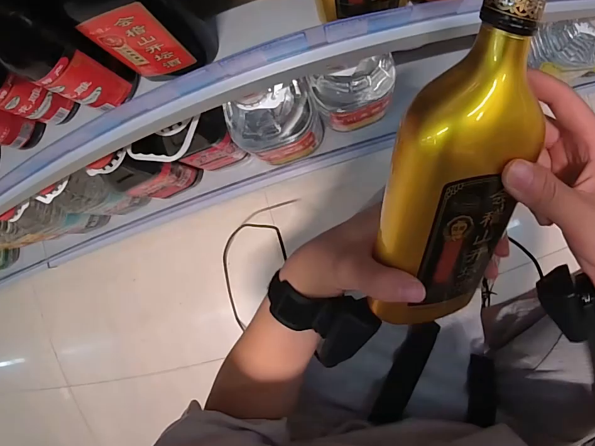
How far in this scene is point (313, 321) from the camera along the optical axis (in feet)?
1.078

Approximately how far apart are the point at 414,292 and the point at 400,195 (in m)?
0.059

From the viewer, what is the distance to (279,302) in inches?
12.67

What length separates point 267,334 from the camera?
0.348 metres

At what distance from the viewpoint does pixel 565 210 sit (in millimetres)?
165

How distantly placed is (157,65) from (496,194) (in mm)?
299

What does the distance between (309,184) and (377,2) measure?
552 mm

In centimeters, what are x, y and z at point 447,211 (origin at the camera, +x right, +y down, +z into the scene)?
(7.7, -0.6, 19.0)

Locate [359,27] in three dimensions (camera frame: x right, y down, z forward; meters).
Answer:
(0.048, -0.173, 0.308)

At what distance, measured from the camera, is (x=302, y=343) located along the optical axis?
0.354 metres

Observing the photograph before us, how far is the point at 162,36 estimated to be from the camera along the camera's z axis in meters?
0.272

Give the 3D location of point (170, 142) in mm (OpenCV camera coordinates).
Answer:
(-177, -105, 502)

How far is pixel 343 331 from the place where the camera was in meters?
0.310

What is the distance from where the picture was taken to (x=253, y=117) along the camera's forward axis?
0.637 meters

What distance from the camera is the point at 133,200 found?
661 mm

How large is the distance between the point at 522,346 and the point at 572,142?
0.287m
